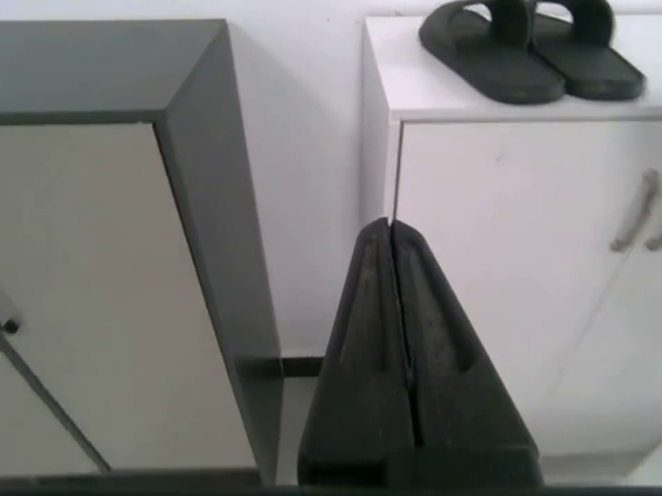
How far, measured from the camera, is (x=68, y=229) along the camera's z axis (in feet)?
1.49

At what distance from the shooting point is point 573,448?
0.78 m

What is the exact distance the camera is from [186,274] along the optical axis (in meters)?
0.49

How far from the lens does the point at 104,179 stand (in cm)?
42.0

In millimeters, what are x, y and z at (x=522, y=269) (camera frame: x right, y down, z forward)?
(213, 24, 490)

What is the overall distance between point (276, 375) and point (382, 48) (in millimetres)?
645

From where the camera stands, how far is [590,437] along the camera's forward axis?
30.06 inches

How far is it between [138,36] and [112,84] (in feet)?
0.41

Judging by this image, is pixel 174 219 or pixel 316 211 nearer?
pixel 174 219

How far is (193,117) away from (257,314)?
383 mm

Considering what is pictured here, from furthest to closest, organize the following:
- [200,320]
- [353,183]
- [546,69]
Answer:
[353,183] → [200,320] → [546,69]

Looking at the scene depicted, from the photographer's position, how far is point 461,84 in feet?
1.34

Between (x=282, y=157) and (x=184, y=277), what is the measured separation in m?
0.30

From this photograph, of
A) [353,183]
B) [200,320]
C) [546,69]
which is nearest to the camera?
[546,69]

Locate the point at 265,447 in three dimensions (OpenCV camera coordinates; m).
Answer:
(-0.110, 0.338, 0.762)

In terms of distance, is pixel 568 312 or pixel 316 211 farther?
pixel 316 211

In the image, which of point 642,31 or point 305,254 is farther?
point 305,254

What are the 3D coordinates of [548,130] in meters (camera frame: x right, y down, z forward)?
(0.193, -0.104, 0.390)

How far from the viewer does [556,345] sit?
58.0 cm

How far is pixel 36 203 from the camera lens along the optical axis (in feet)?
1.44

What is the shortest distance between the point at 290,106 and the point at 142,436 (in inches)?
21.79

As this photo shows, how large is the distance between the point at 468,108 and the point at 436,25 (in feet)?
0.48

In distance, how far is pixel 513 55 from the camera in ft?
1.36
